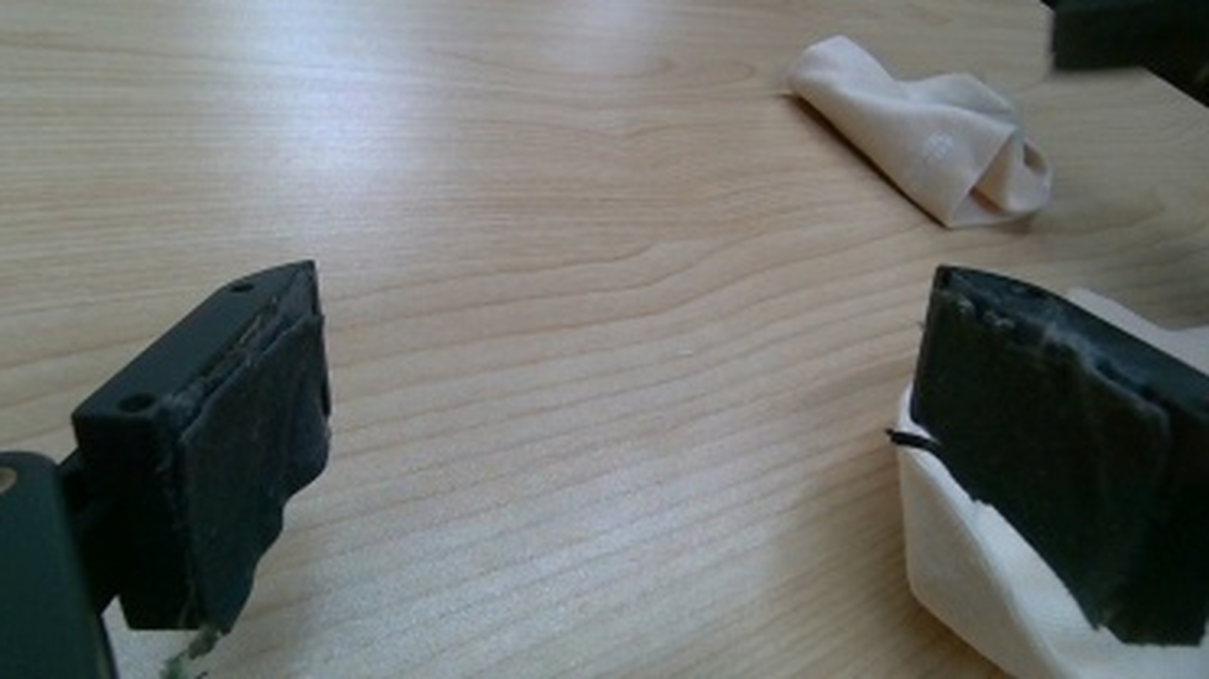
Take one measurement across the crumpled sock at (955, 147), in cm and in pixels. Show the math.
Real size ≈ 10.0 cm
Opposite edges: (832, 36), (1030, 214)
Size in the image = √((1030 - 832)² + (214 - 36)²) = 266 px
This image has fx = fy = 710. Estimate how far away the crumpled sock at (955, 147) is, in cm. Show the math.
Distance from the camera = focal length × real size / size in the image = 710 × 10.0 / 266 = 26.7 cm
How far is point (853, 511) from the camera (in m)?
0.150
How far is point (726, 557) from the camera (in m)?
0.134
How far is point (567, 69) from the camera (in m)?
0.247
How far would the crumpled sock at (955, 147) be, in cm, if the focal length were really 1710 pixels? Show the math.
Distance from the camera = focal length × real size / size in the image = 1710 × 10.0 / 266 = 64.3 cm
